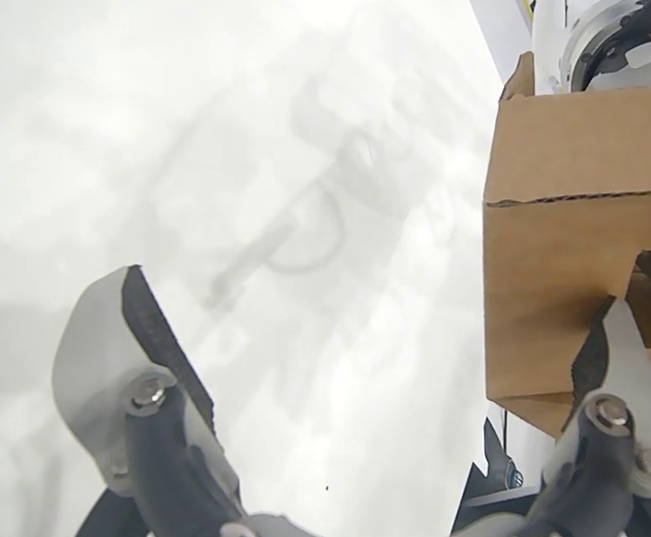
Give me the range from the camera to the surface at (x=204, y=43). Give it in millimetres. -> In camera coordinates, the surface at (x=204, y=43) has a depth of 268 millimeters.
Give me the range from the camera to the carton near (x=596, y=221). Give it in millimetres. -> In camera coordinates, the carton near (x=596, y=221) has a depth of 90 millimeters.
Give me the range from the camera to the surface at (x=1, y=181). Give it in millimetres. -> In camera coordinates, the surface at (x=1, y=181) has a depth of 193 millimeters.
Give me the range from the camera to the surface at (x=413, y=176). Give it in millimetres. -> In camera coordinates, the surface at (x=413, y=176) has a depth of 402 millimeters.
